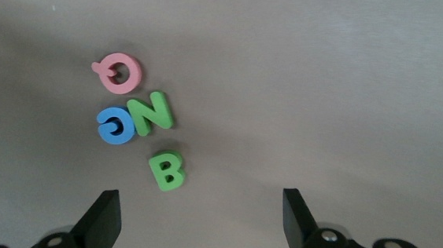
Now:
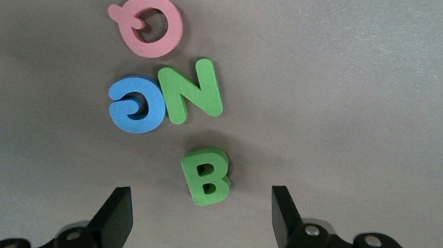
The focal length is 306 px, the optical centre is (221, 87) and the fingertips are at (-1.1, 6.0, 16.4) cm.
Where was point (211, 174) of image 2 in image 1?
[169, 168]
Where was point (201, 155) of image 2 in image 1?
[161, 156]
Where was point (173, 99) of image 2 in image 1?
[138, 119]
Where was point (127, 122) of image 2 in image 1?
[110, 137]
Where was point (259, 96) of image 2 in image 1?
[197, 112]
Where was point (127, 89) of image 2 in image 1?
[108, 115]
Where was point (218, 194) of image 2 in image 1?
[175, 182]
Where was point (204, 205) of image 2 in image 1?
[167, 190]
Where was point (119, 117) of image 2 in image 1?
[105, 134]
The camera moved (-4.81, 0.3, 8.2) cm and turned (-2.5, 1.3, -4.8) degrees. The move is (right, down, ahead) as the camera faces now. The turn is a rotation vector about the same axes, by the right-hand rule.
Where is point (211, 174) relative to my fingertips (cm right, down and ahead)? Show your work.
Same point in image 1: (169, 168)
Lens distortion: small
With the camera's turn undone = (169, 168) rotated by (2.5, -1.3, 4.8) degrees = (156, 149)
Disparity in x = 156 − 211 = -55 px
Pixels from centre = 156 − 221 = -65 px
Depth = (focal length × move right − pixels from centre × move ahead) ÷ disparity = (306 × (-4.81) − (-65) × 8.2) ÷ (-55) = (-1471.86 − (-533)) ÷ (-55) = -938.86 ÷ (-55) = 17.1 cm
Right of the camera = (x − centre x) × depth ÷ focal length = (211 − 221) × 17.1 ÷ 306 = -0.6 cm
Down from the camera = (y − centre y) × depth ÷ focal length = (174 − 87) × 17.1 ÷ 306 = 4.9 cm
Offset = (right, down, depth) − fingertips = (-0.6, 4.9, 17.1) − (-1.1, 6.0, 16.4) = (0.5, -1.1, 0.7) cm
Would closing now pinch that exact spot? maybe
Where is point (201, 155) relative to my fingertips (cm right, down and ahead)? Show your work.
Same point in image 1: (161, 156)
Lens distortion: small
With the camera's turn undone = (161, 156) rotated by (2.5, -1.3, 4.8) degrees = (149, 137)
Disparity in x = 149 − 201 = -52 px
Pixels from centre = 149 − 221 = -72 px
Depth = (focal length × move right − pixels from centre × move ahead) ÷ disparity = (306 × (-4.81) − (-72) × 8.2) ÷ (-52) = (-1471.86 − (-590.4)) ÷ (-52) = -881.46 ÷ (-52) = 17.0 cm
Right of the camera = (x − centre x) × depth ÷ focal length = (201 − 221) × 17.0 ÷ 306 = -1.1 cm
Down from the camera = (y − centre y) × depth ÷ focal length = (155 − 87) × 17.0 ÷ 306 = 3.8 cm
Offset = (right, down, depth) − fingertips = (-1.1, 3.8, 17.0) − (-1.1, 6.0, 16.4) = (0.0, -2.2, 0.6) cm
Would closing now pinch that exact spot? no
